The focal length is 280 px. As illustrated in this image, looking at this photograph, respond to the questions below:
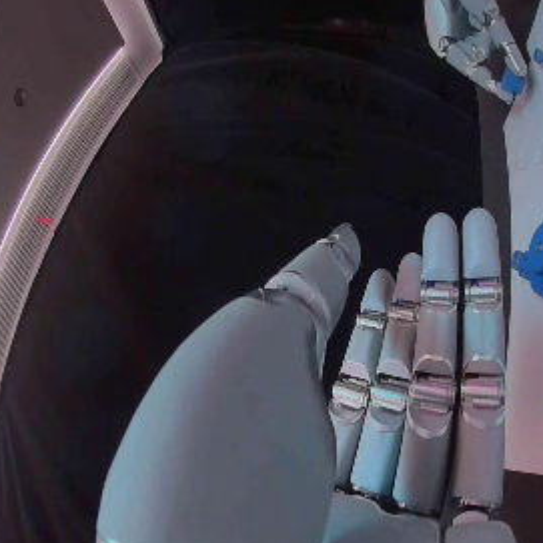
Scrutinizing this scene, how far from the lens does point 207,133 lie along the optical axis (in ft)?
2.901

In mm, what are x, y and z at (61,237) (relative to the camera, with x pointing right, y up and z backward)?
(-762, 130, -837)

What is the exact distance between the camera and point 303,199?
740 mm

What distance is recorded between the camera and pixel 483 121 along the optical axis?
0.325 m

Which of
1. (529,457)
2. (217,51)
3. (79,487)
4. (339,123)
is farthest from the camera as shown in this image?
(217,51)

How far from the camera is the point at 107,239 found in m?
0.786

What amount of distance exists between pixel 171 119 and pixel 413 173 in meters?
0.838

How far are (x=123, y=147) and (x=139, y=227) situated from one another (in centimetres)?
35.4

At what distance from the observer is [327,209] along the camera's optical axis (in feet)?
2.362

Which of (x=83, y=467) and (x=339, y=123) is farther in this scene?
(x=339, y=123)

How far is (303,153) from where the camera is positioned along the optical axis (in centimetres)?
79.9

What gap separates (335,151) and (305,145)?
92 millimetres

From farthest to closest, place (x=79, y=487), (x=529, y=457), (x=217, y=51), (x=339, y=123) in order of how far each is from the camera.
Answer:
(x=217, y=51)
(x=339, y=123)
(x=79, y=487)
(x=529, y=457)

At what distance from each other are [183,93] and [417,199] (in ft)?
2.976

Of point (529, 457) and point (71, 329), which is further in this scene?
point (71, 329)

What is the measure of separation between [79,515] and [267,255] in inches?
30.82

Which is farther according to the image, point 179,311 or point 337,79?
point 337,79

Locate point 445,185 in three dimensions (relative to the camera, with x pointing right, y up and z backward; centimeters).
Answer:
(49.4, 21.9, -68.4)

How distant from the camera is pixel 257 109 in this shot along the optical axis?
35.32 inches

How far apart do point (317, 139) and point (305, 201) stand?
0.649ft

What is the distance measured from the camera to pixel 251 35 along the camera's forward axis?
1102 millimetres

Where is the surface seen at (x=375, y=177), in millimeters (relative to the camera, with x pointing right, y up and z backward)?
(290, 223, -734)

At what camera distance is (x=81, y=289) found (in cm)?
74.1
